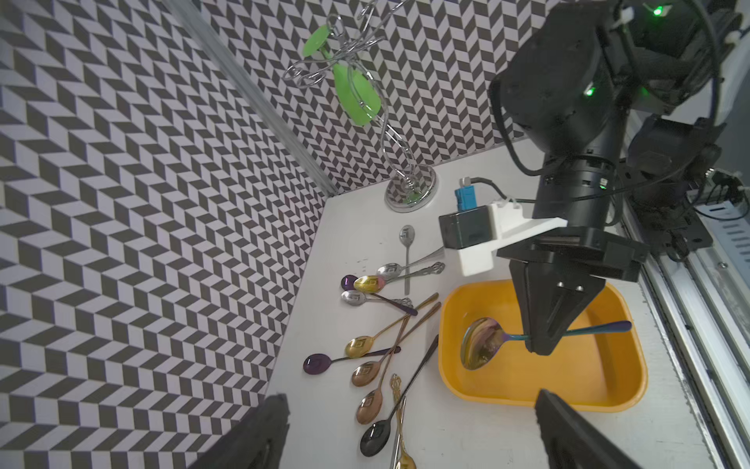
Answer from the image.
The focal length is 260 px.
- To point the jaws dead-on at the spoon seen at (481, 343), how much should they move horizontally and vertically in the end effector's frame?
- 7.5 cm to the right, 8.4 cm down
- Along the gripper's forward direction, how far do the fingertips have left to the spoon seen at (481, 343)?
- 10.8 cm
